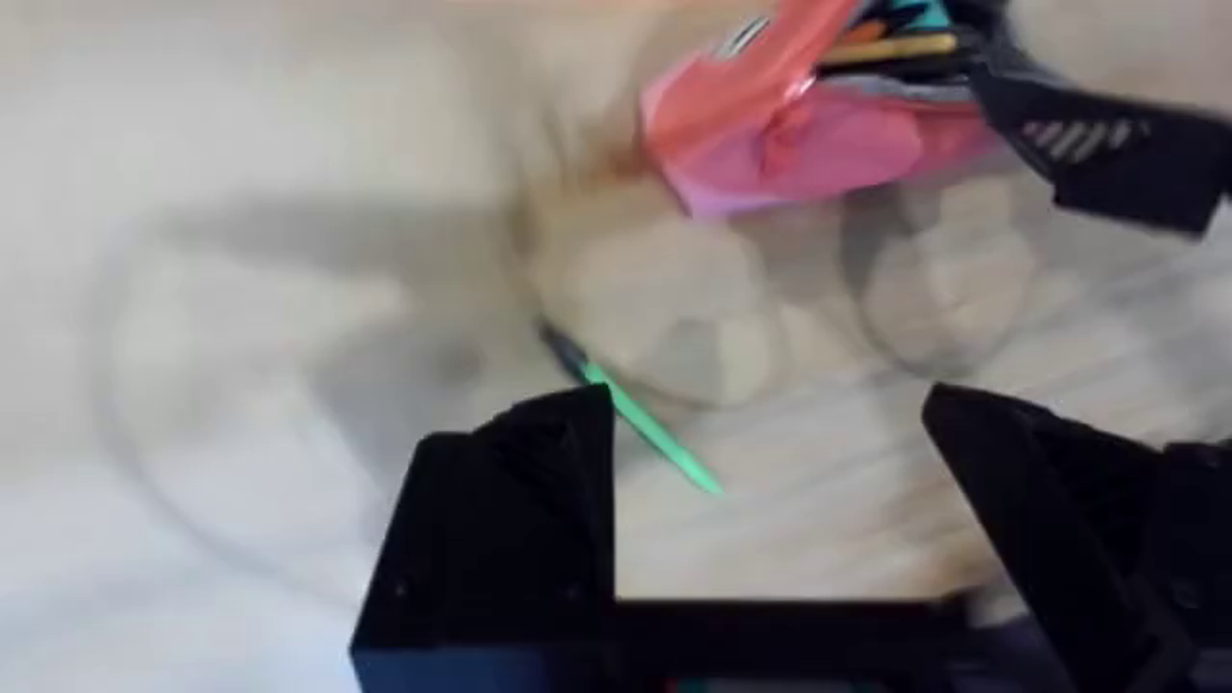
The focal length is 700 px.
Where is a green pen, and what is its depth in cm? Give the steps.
Position in the image: (651, 434)
Endpoints: (540, 328), (715, 493)
Size in the image = √((715 - 540)² + (493 - 328)²) = 241 px
Real size ≈ 14.2 cm
Depth = focal length · real size / size in the image = 700 · 14.2 / 241 = 41.2 cm
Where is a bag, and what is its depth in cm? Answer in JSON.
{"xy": [790, 143], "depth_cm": 32.9}
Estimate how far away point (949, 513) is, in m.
0.479
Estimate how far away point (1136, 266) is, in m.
0.507
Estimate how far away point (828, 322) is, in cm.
42.9
